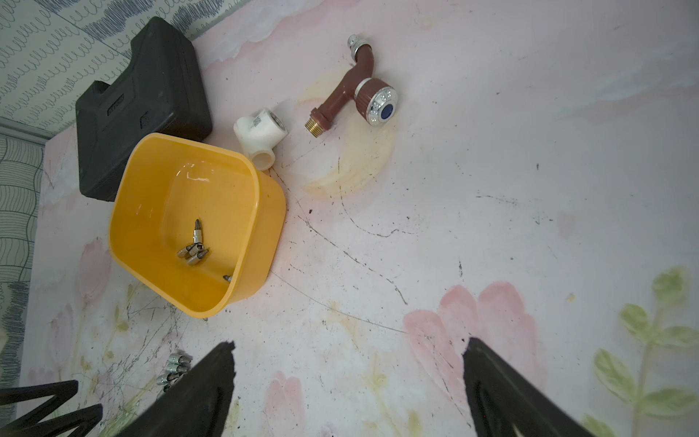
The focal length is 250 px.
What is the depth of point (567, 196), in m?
0.198
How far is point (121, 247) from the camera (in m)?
0.328
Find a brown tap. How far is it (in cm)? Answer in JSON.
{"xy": [375, 96], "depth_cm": 23.5}
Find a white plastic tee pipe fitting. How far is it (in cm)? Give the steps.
Location: (260, 131)
Edge pixels: (242, 148), (286, 130)
Span in pixels = √((286 − 242)² + (148 − 130)²) = 48 px
Physical span ≈ 5.8 cm
Distance = focal length × physical span / span in pixels = 250 × 5.8 / 48 = 30.2 cm
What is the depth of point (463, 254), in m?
0.221
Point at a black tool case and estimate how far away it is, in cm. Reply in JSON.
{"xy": [154, 99], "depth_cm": 33.3}
